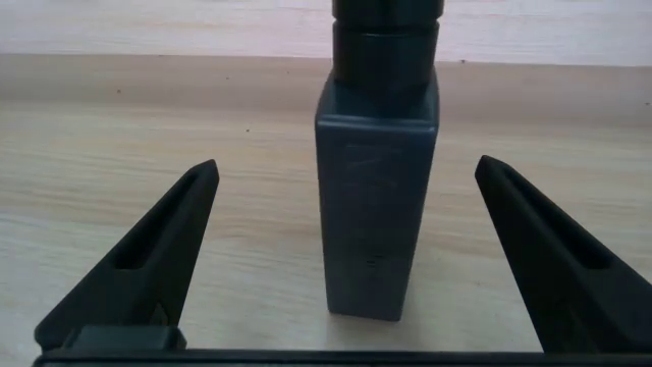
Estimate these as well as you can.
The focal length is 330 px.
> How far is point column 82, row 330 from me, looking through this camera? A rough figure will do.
about 0.06 metres
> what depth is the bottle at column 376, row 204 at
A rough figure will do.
about 0.11 metres
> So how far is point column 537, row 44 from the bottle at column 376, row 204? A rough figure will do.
about 0.38 metres
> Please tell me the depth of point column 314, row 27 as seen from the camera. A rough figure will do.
about 0.38 metres
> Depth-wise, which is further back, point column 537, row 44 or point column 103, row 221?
point column 537, row 44
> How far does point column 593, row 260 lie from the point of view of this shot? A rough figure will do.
about 0.08 metres
